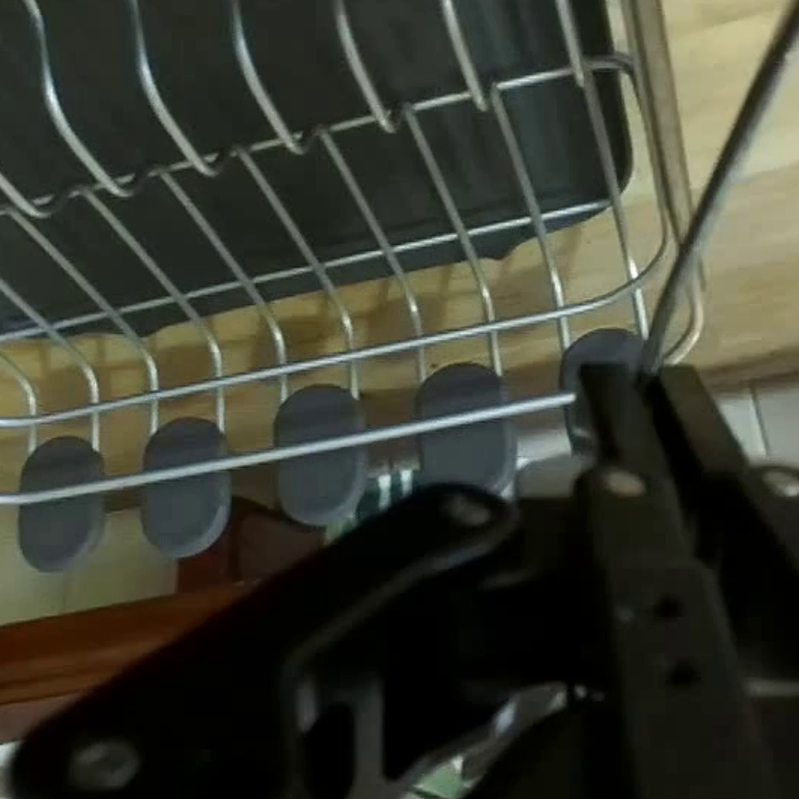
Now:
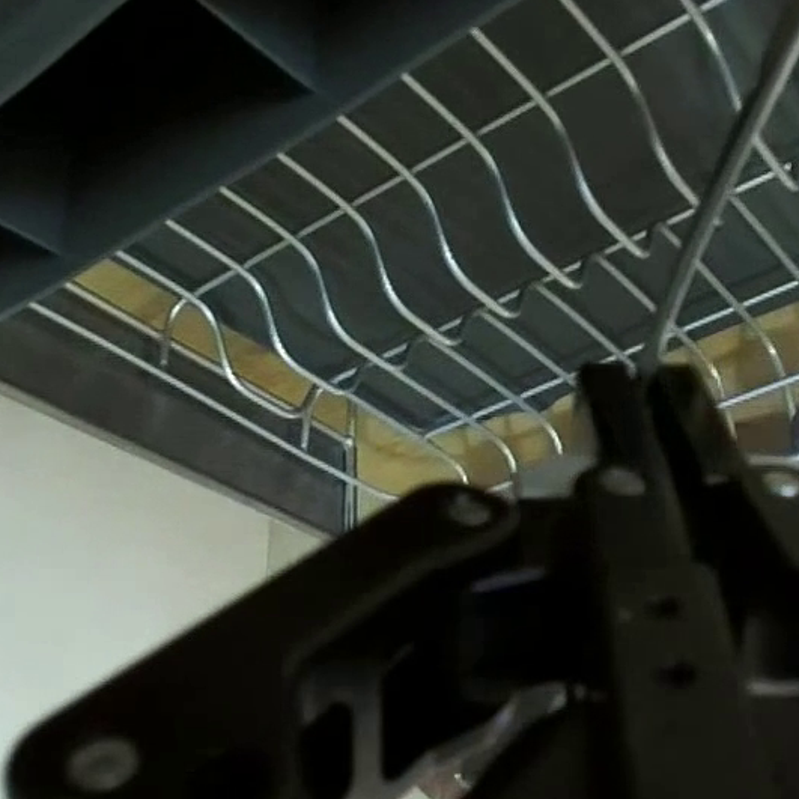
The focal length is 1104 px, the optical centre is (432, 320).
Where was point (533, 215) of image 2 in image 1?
[175, 77]
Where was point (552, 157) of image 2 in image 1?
[214, 4]
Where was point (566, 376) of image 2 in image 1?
[179, 297]
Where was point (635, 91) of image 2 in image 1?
out of view
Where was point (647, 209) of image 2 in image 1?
[313, 105]
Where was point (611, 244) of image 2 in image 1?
[265, 138]
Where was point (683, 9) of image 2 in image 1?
out of view
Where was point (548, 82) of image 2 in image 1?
out of view
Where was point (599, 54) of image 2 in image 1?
out of view
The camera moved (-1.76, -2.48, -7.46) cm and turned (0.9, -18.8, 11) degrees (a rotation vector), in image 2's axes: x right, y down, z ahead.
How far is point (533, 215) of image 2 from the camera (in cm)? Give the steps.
In image 1: (175, 77)
Lens distortion: small
Corrected for the turn = (175, 77) rotated by (-0.9, 18.8, -11) degrees = (501, 119)
Disparity in y = 119 - 215 = -96 px
Pixels from centre = 119 - 320 = -201 px
Depth = (focal length · move down - pixels from centre · move ahead) / disparity = (1104 · (-2.48) - (-201) · (-7.46)) / (-96) = (-2737.92 - 1499.46) / (-96) = -4237.38 / (-96) = 44.1 cm
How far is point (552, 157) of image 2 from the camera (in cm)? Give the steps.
In image 1: (214, 4)
Lens distortion: small
Corrected for the turn = (214, 4) rotated by (-0.9, 18.8, -11) degrees = (524, 40)
Disparity in y = 40 - 157 = -117 px
Pixels from centre = 40 - 320 = -280 px
Depth = (focal length · move down - pixels from centre · move ahead) / disparity = (1104 · (-2.48) - (-280) · (-7.46)) / (-117) = (-2737.92 - 2088.8) / (-117) = -4826.72 / (-117) = 41.3 cm
